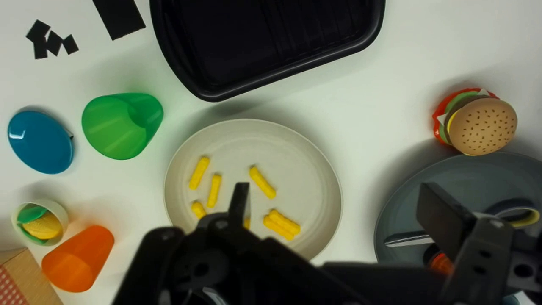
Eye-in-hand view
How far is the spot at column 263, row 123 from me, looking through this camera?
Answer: About 38.9 centimetres
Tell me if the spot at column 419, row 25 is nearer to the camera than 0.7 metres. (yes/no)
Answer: Yes
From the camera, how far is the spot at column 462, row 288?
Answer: About 7.6 centimetres
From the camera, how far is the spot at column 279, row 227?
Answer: About 46.3 centimetres
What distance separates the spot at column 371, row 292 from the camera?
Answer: About 8.5 centimetres
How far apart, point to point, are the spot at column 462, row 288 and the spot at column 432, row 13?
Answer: About 35.8 centimetres
